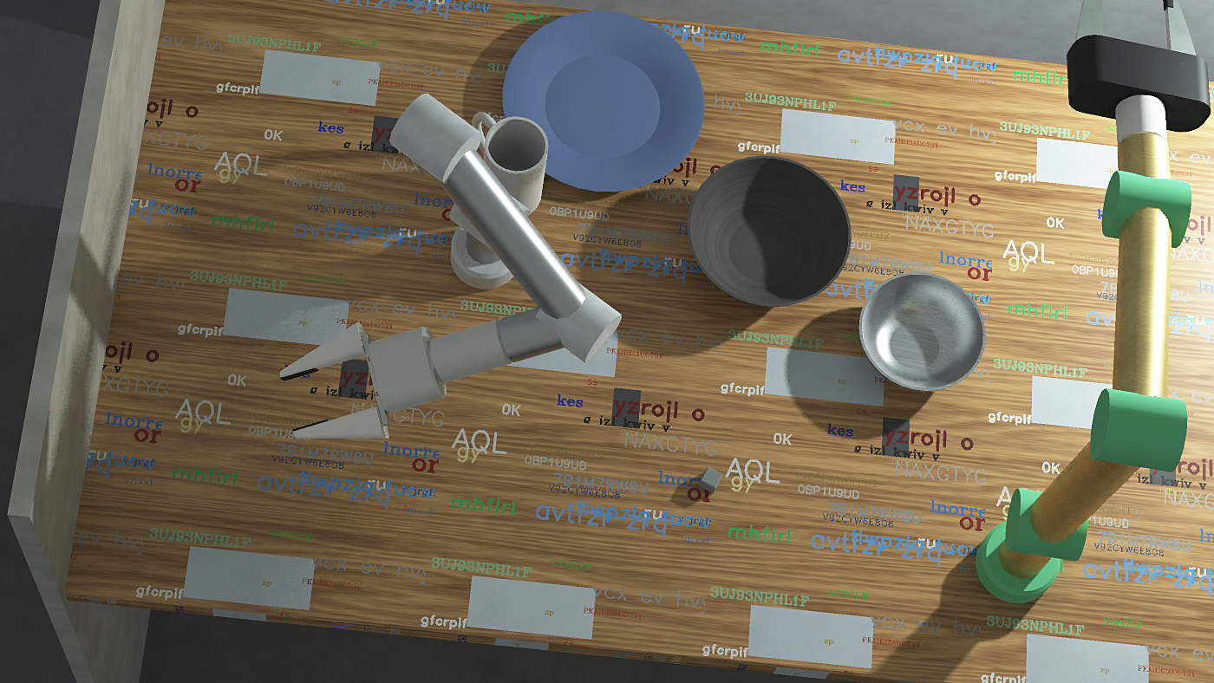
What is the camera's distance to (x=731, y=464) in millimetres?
2676

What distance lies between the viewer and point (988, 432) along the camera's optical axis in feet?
8.904

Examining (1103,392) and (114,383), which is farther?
(114,383)

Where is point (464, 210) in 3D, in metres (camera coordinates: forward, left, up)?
(2.318, 0.129, 0.118)

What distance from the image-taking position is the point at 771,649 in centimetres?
260.4

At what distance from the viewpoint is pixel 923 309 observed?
9.025 ft

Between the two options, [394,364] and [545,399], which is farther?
[545,399]

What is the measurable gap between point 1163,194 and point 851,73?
1.873ft

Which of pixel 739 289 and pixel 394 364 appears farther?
pixel 739 289

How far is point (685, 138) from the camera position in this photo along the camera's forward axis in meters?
2.796

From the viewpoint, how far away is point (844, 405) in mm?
2711

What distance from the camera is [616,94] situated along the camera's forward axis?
282.2cm

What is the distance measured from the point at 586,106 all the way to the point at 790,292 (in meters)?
0.309

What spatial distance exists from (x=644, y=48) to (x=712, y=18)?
1.735ft

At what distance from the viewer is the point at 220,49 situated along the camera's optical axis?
2805mm

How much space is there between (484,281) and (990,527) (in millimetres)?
587

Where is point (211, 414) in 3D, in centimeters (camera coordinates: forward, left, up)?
(264.7, 40.7, -7.5)
